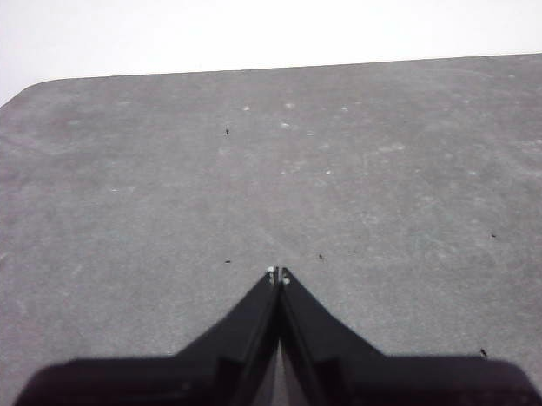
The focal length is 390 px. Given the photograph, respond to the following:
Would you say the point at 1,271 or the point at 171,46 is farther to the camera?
the point at 171,46

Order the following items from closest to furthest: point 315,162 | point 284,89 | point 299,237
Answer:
point 299,237, point 315,162, point 284,89

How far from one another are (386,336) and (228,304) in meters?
0.11

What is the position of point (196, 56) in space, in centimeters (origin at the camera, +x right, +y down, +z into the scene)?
(-13.3, -26.2, 70.9)

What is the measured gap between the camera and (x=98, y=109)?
599mm

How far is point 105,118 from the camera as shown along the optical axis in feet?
1.87

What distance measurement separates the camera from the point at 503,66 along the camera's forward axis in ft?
2.41

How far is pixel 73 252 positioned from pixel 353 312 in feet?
0.75

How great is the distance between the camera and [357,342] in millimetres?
85

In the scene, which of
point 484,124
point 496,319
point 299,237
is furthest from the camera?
point 484,124

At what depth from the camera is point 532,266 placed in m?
0.30

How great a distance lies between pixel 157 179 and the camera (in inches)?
16.67

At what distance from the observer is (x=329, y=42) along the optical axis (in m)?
0.72

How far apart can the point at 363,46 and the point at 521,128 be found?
337 mm

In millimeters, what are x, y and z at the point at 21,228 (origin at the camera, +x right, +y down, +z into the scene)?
(-223, 23, 359)

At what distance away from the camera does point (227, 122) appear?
54.6 centimetres

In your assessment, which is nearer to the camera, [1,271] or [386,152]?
[1,271]

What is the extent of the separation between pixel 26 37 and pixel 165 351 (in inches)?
25.49

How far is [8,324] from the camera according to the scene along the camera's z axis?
271 millimetres

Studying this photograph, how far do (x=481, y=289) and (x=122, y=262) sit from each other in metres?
0.27

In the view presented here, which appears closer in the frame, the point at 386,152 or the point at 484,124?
the point at 386,152

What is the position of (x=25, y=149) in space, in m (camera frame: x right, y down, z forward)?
(-0.301, -0.066, 0.493)

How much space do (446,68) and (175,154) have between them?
0.54 meters
